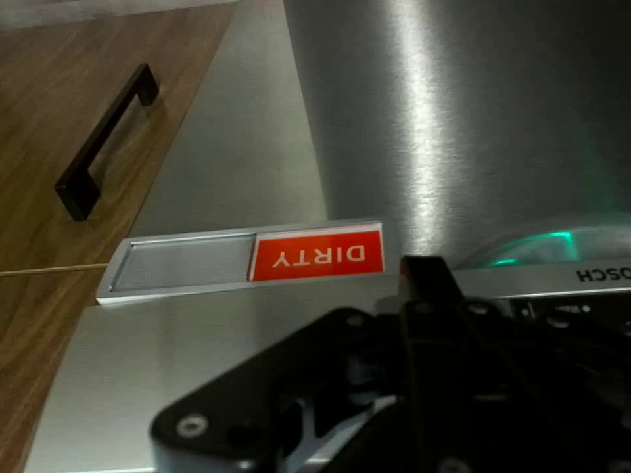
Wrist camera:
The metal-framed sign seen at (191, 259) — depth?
The depth is 29.7 cm.
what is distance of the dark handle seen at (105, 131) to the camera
Roughly 43.5 cm from the viewpoint.
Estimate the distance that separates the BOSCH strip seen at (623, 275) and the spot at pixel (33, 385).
roughly 32.1 cm
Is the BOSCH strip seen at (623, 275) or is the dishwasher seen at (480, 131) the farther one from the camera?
The dishwasher is more distant.
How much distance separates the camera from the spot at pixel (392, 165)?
35.5 cm.
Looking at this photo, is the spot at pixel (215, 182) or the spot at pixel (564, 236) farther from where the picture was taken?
The spot at pixel (215, 182), I'd say.
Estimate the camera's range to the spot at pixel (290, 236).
That's 30.2 cm.
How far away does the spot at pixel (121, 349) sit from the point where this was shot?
It's 25.6 cm away.
